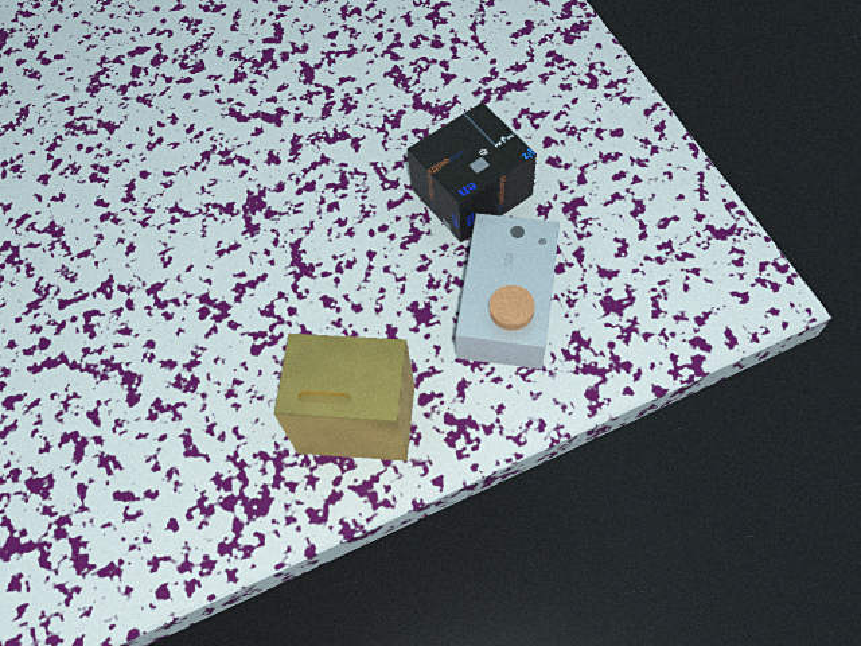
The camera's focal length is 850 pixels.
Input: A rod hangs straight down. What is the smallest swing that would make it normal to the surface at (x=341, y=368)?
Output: ~0 degrees
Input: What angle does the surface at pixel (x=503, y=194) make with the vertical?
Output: ~0 degrees
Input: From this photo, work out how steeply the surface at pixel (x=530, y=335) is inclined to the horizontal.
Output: ~0 degrees
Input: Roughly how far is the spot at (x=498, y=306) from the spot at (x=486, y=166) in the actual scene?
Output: ~4 inches
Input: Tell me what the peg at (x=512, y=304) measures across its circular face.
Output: ~1 inch
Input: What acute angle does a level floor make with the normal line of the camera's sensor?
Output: ~63 degrees
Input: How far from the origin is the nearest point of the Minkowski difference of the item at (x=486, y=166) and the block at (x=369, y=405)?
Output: ~4 inches
